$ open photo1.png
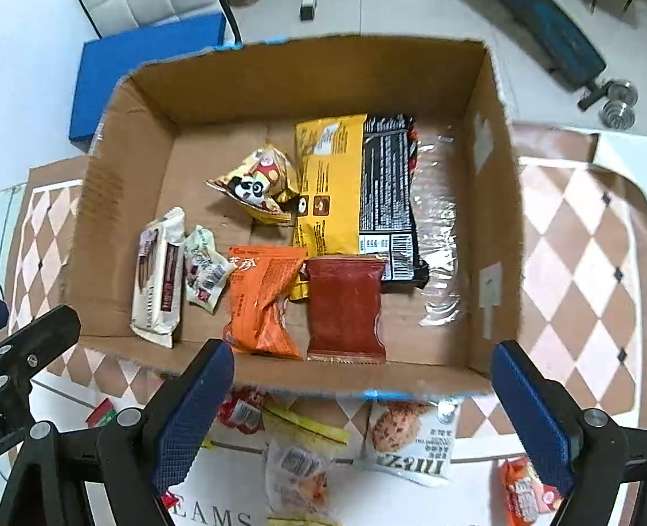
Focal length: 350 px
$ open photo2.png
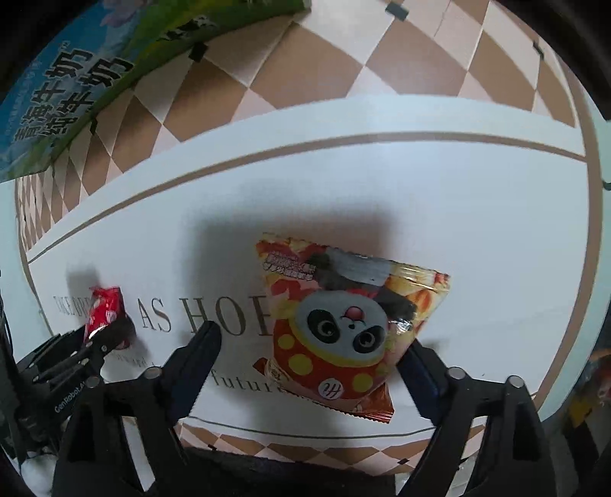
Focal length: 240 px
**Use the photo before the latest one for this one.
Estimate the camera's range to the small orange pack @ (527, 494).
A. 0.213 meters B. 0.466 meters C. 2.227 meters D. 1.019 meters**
A.

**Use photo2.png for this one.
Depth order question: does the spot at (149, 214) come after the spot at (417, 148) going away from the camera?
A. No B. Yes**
B.

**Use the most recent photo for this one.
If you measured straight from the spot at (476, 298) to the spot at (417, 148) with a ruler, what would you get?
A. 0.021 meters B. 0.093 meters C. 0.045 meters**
B.

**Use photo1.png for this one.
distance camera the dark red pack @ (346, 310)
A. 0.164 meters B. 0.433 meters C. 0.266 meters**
C.

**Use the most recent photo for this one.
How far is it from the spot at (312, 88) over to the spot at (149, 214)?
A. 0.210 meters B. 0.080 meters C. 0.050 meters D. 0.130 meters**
D.

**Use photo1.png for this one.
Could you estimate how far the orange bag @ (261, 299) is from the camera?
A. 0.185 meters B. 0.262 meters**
B.

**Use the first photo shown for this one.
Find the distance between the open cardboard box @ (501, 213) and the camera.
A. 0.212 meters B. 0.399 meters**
A.

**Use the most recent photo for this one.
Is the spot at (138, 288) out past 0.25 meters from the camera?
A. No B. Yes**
A.

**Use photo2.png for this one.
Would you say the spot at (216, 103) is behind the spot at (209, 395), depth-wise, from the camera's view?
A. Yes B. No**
B.

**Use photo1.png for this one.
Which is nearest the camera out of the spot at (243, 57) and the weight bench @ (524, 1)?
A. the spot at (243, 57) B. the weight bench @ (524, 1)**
A.

